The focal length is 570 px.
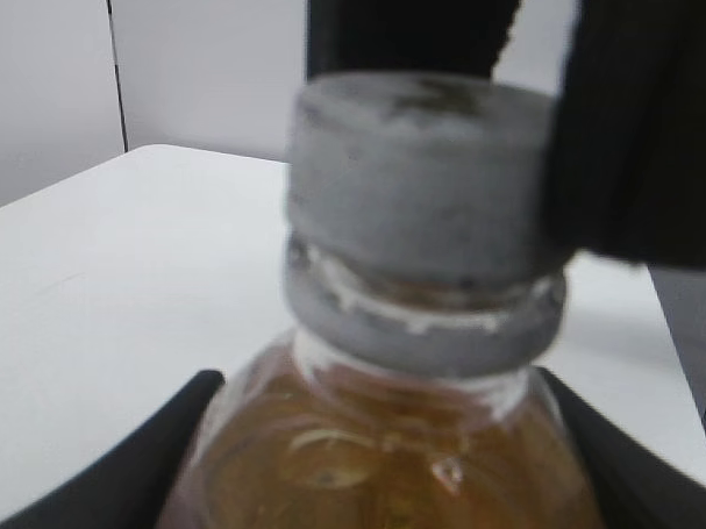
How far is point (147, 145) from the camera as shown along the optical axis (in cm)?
60.3

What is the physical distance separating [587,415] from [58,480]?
21.5 centimetres

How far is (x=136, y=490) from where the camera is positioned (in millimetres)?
79

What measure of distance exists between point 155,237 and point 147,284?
6.1cm

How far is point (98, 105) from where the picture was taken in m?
0.57

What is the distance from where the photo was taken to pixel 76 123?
1.848 feet

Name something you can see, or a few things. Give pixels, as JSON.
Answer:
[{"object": "cap", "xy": [416, 181]}]

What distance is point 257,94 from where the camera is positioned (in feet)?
1.74

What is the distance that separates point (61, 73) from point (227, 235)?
265mm

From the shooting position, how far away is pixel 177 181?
0.49 metres

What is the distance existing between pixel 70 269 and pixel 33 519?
32.5 centimetres

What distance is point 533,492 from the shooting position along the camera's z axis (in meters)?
0.11

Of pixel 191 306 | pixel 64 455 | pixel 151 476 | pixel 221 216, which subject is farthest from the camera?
pixel 221 216

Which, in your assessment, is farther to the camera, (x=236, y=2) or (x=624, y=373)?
(x=236, y=2)

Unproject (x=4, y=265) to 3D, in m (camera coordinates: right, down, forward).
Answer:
(-0.218, 0.000, 0.364)

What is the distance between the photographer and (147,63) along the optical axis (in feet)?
1.82

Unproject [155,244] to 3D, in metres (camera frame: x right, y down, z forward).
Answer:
(-0.137, -0.014, 0.398)

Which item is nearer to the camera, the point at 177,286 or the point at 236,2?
the point at 177,286
